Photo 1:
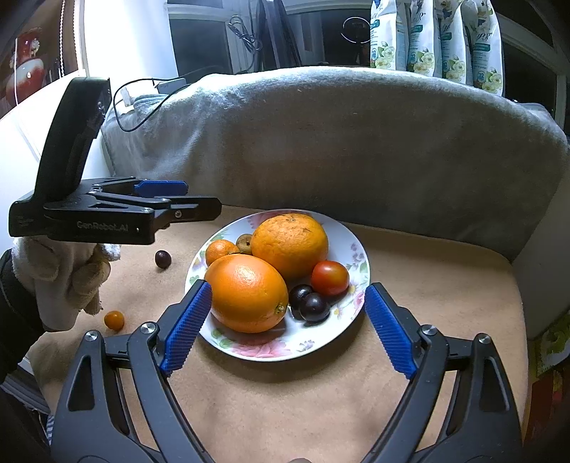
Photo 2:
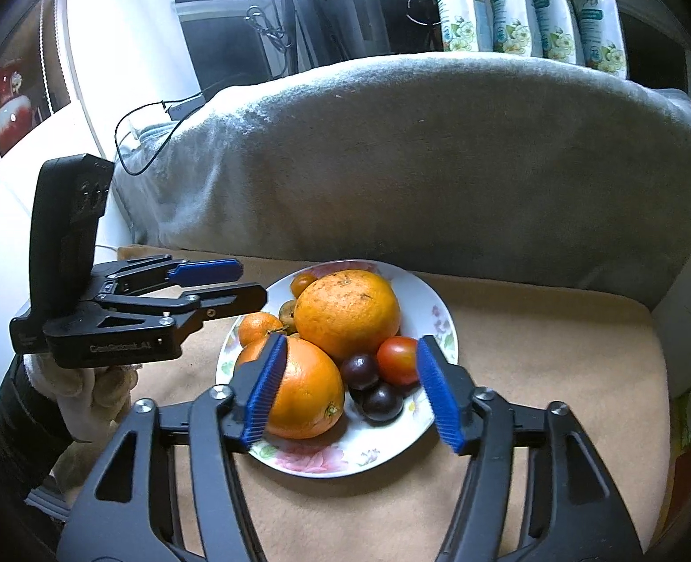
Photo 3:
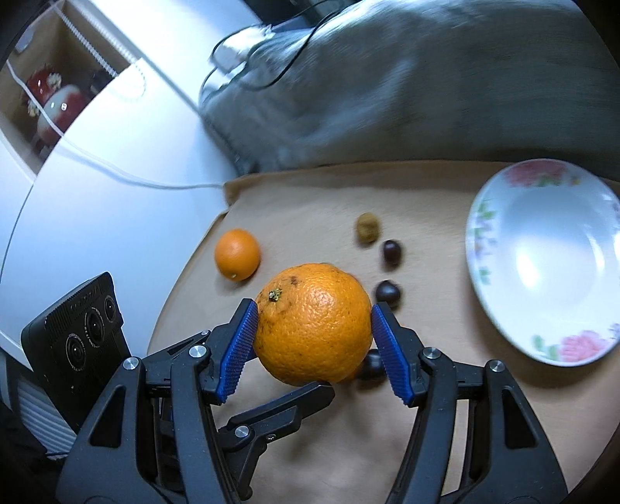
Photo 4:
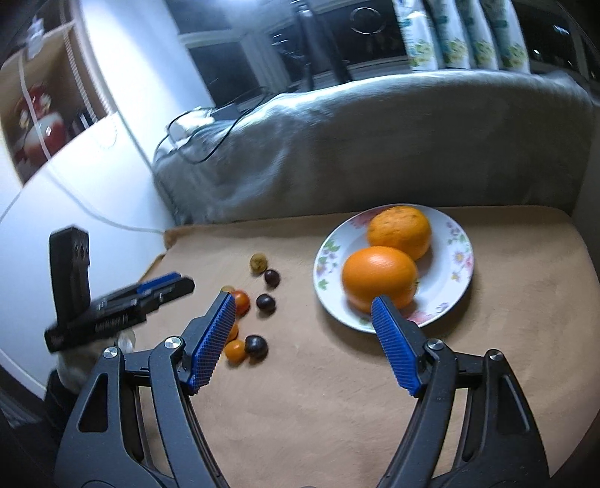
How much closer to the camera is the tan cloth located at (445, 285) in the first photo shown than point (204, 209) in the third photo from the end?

8.5 centimeters

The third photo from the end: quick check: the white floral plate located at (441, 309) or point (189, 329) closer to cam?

Point (189, 329)

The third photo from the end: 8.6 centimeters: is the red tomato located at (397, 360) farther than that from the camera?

Yes

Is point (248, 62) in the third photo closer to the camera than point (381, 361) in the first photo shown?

No

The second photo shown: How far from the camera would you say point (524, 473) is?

10.9 centimeters

